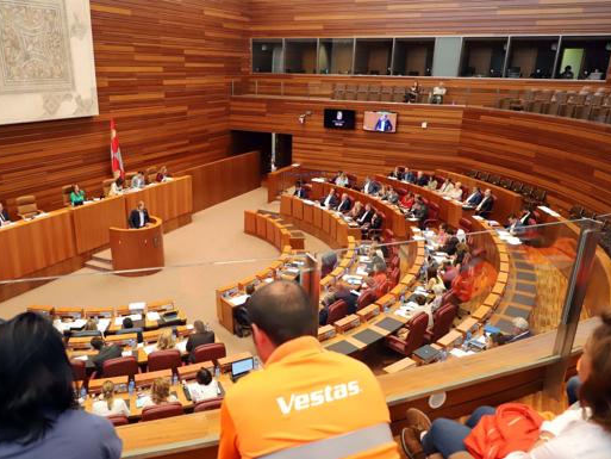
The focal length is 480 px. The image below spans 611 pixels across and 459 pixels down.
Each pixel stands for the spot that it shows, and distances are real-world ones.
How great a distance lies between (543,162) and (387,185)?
3.76 metres

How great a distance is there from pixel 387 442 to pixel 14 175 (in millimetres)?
10581

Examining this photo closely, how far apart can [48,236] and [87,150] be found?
122 inches

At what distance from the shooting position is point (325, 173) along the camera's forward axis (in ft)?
48.2

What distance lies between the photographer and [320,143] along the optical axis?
15279 mm

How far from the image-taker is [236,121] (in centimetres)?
1615

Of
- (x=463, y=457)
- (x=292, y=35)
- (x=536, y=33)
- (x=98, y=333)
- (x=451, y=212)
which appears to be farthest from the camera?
(x=292, y=35)

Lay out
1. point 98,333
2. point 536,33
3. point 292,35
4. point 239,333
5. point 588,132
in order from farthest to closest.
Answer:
point 292,35, point 536,33, point 588,132, point 239,333, point 98,333

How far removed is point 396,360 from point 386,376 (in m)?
3.99

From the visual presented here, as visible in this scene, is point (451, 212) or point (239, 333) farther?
point (451, 212)

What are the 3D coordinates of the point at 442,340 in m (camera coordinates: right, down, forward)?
(1.57, 1.28, 5.62)

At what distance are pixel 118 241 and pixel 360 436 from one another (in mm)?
8800

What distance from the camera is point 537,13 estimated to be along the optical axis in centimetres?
1280

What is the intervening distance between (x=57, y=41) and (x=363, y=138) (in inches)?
337

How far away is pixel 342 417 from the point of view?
49.2 inches

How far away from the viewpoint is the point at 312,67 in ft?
55.6

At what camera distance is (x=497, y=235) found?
461cm

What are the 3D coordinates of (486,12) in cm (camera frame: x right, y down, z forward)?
(489, -587, 1327)

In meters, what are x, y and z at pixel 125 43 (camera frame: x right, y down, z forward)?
(-4.47, -4.62, 11.72)

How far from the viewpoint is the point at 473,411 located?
250 cm

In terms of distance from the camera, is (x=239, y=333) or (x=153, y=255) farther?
(x=153, y=255)

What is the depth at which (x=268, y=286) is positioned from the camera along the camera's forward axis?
57.9 inches

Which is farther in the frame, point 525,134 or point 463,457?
point 525,134
